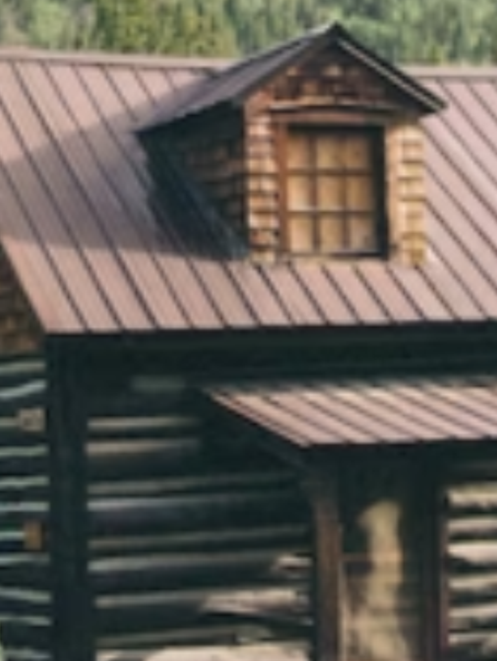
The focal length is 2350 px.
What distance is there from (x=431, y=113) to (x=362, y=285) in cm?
186

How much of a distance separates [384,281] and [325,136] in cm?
141

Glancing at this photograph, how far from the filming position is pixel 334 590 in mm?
17133

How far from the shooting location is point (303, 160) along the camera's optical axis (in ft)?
66.2

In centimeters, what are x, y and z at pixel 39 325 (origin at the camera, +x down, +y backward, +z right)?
(-4, -1791, -160)

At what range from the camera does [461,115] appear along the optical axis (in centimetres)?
2308

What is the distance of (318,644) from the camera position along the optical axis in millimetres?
17039

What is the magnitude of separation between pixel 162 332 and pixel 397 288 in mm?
2506

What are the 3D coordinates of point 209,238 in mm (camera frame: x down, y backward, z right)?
(-776, -19801, -329)

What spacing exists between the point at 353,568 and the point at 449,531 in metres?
0.91

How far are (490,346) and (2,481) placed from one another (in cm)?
432

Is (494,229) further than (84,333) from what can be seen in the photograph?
Yes

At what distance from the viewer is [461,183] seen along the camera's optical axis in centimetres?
2183

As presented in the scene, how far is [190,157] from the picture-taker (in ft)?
67.0

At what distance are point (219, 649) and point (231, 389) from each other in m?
2.07

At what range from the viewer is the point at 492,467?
19808 millimetres

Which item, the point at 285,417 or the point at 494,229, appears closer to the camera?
the point at 285,417

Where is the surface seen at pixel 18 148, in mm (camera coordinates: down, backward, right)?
(-1568, -20118, -1981)

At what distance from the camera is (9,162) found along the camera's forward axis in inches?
782

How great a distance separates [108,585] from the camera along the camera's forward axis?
18484 mm
